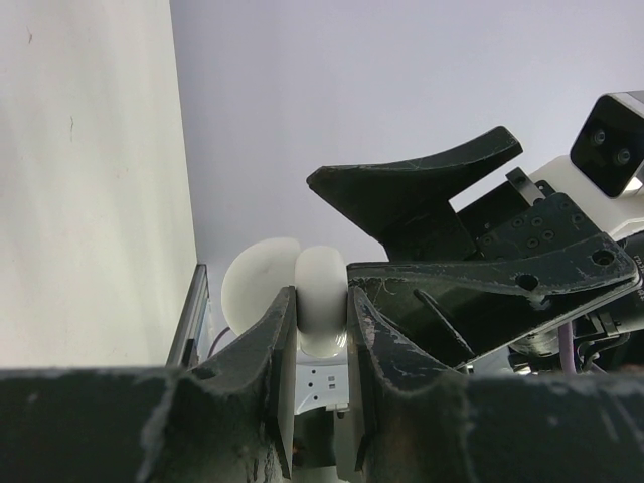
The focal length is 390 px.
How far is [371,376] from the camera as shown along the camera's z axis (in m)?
0.072

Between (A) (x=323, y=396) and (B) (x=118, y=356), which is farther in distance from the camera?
(A) (x=323, y=396)

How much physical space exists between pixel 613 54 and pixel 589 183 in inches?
28.55

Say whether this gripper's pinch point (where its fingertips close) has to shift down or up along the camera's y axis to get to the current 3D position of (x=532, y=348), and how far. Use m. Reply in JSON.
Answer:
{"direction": "down", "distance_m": 0.054}

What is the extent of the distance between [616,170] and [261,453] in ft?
0.712

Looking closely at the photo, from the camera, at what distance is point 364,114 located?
71.1cm

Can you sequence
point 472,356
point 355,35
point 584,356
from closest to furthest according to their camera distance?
point 472,356
point 584,356
point 355,35

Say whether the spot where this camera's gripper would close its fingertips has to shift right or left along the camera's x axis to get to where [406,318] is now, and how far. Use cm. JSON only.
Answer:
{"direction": "right", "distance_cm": 3.8}

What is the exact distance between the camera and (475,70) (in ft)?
2.311

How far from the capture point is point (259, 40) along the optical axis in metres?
0.632

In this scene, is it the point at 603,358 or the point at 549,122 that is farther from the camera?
the point at 549,122

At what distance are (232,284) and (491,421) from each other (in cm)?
13.1

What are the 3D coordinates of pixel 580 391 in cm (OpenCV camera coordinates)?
(2.2, 1.3, 3.4)

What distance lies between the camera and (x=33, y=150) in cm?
21.7

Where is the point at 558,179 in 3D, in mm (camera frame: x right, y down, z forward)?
(131, -35, 221)

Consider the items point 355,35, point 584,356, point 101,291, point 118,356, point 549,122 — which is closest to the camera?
point 584,356

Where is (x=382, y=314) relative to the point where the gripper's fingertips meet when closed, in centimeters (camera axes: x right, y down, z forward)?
(2.6, 1.3, 2.4)

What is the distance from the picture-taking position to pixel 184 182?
625 mm

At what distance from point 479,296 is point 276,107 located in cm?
59.0

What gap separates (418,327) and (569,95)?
0.780m

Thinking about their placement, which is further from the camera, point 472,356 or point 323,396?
point 323,396

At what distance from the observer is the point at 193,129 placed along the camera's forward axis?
679 millimetres

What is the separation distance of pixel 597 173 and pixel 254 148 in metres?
0.590

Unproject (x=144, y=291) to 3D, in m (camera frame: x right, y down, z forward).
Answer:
(-0.194, 0.053, 0.413)

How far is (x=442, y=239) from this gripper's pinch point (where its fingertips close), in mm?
110

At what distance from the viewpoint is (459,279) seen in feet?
0.529

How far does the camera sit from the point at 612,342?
274 millimetres
